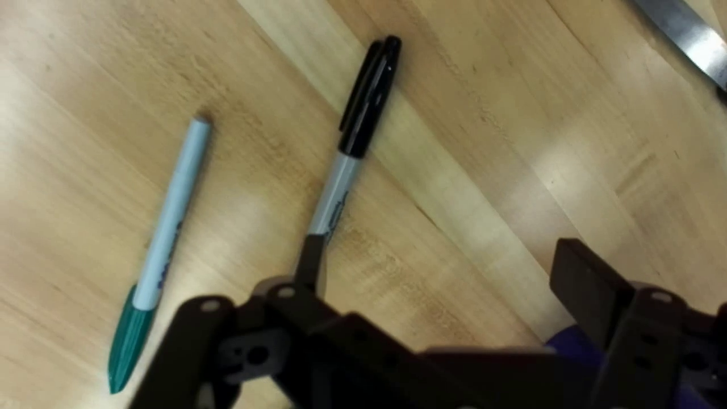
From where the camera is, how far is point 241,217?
18.9 cm

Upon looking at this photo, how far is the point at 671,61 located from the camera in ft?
0.639

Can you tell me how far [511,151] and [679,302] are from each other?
102 mm

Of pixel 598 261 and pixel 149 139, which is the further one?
pixel 149 139

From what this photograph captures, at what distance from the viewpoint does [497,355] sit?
0.093 m

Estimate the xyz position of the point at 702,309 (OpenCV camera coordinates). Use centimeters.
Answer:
(20.5, 6.4, 25.4)

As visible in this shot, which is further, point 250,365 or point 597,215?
point 597,215

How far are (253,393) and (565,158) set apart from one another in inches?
7.99

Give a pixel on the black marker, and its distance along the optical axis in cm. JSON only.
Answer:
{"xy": [367, 105], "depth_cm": 17.0}

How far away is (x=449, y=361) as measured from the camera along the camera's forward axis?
9.1cm

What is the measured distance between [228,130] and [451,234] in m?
0.116

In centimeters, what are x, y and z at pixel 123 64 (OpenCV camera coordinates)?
(-9.4, -5.5, 16.2)

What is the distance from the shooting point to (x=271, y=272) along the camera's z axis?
0.201 meters

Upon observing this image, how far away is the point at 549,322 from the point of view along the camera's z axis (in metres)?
0.239

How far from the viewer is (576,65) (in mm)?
189

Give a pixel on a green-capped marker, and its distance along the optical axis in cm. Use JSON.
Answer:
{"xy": [165, 237], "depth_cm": 17.6}

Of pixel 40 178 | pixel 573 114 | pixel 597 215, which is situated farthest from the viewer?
pixel 597 215

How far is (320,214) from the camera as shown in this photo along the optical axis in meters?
0.184

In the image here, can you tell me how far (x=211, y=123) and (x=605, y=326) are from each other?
0.530 feet
